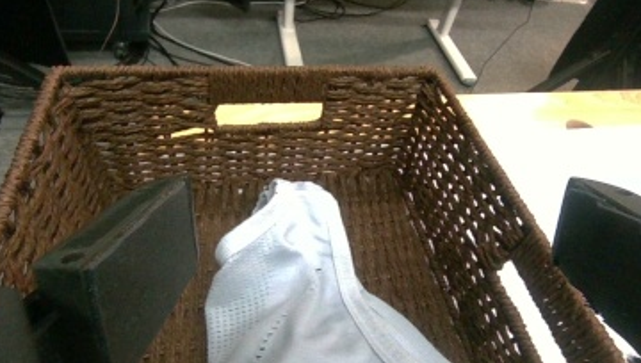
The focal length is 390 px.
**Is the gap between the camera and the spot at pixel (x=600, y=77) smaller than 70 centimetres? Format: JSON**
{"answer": false}

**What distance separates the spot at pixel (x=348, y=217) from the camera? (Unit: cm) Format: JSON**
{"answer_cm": 33.3}

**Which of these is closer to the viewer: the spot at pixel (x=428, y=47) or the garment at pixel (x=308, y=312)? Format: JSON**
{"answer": "garment at pixel (x=308, y=312)"}

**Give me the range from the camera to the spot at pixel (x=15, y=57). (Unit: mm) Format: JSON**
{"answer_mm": 1131}

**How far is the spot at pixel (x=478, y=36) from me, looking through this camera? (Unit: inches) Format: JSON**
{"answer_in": 77.4}

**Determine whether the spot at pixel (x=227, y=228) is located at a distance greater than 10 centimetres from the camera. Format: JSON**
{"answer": true}

